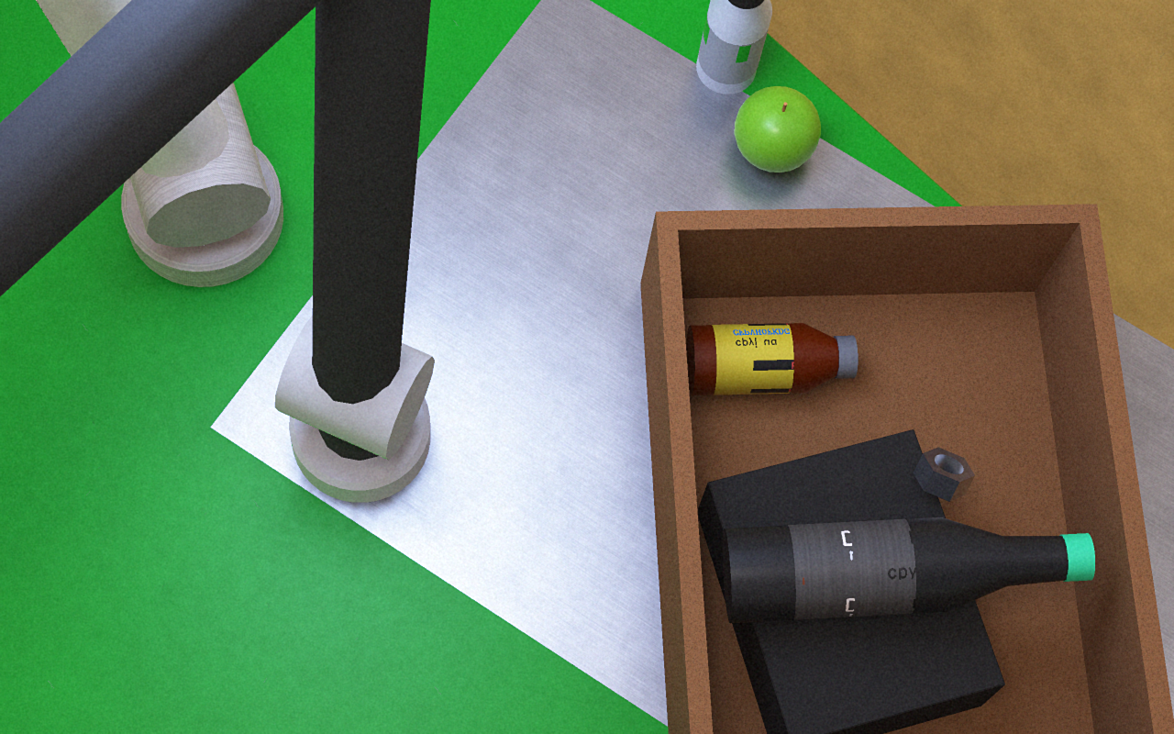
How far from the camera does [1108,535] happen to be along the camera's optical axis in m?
1.374

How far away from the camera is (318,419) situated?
52.78 inches

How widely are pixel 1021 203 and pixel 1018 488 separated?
0.708 m

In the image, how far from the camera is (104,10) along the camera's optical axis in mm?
1170

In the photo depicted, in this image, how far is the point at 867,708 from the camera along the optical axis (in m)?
1.341

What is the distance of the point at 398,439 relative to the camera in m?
1.361

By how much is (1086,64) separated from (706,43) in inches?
19.60

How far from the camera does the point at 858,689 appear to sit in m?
1.345

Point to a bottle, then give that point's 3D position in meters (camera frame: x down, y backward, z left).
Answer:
(765,359), at (-0.005, -1.445, -0.122)

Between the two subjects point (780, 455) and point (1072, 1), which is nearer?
point (780, 455)

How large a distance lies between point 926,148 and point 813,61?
0.159 m

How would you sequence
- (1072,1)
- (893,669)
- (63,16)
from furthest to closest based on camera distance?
(1072,1) > (893,669) > (63,16)

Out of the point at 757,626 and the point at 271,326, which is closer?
the point at 757,626

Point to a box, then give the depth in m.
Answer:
(851,652), 1.353 m

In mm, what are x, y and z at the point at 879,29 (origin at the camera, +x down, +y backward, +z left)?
(-335, -2099, -291)

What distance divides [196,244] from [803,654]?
494 millimetres

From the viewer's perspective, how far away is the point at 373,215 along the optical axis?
1.135m

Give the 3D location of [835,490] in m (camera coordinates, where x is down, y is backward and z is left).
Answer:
(0.081, -1.392, -0.164)

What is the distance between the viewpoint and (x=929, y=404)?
4.894ft
